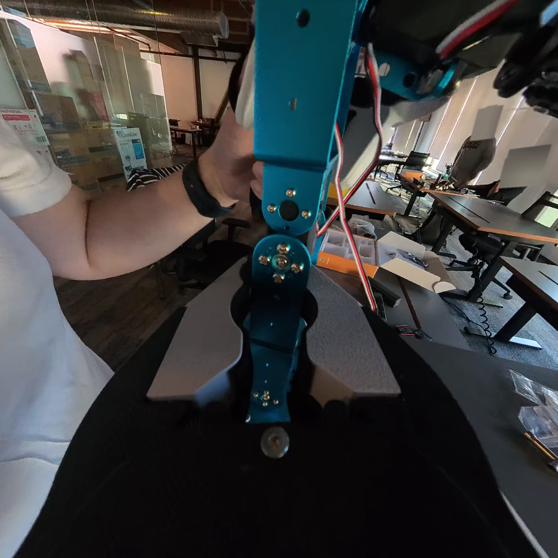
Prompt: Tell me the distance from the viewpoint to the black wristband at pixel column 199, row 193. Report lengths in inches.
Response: It's about 9.4 inches away.

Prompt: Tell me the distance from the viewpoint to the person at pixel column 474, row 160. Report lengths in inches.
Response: It's about 126.8 inches away.

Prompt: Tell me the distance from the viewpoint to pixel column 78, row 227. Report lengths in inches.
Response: It's about 11.1 inches away.

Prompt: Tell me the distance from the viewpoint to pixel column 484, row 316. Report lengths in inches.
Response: It's about 85.1 inches away.

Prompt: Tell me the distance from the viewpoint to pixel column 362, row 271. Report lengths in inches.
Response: It's about 8.6 inches away.

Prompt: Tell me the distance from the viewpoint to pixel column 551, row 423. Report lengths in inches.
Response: It's about 10.6 inches away.

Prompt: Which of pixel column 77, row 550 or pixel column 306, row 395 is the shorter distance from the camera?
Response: Looks like pixel column 77, row 550.

